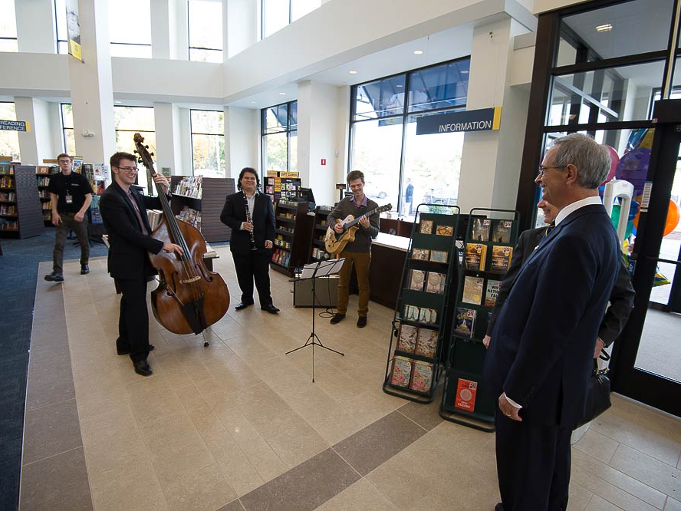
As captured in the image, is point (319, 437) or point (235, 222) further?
point (235, 222)

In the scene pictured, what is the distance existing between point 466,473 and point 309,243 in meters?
4.48

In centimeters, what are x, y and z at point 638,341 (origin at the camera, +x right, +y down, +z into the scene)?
(252, 73, 298)

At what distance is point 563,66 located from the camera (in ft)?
12.8

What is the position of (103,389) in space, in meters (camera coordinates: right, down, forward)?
(-1.91, 1.08, 3.03)

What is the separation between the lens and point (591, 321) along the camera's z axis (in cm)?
132

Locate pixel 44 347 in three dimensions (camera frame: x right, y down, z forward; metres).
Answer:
(-2.90, 0.90, 3.71)

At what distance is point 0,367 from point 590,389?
4468 millimetres

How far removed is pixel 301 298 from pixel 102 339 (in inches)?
87.6

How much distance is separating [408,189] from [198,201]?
5.07 metres

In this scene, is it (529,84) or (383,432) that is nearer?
(383,432)

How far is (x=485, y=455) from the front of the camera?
92.7 inches

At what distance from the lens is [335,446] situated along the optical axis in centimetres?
242

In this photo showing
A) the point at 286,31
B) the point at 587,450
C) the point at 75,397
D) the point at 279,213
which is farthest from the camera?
the point at 286,31

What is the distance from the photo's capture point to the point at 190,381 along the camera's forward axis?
3169 mm

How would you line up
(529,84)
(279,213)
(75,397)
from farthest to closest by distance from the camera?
(279,213), (529,84), (75,397)

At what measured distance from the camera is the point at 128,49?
43.2 ft

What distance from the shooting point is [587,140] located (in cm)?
132

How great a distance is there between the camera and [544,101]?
3.99 m

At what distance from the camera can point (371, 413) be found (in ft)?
9.05

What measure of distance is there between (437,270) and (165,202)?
8.18 feet

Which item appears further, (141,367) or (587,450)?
(141,367)

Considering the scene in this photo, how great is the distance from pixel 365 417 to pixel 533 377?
1.68m
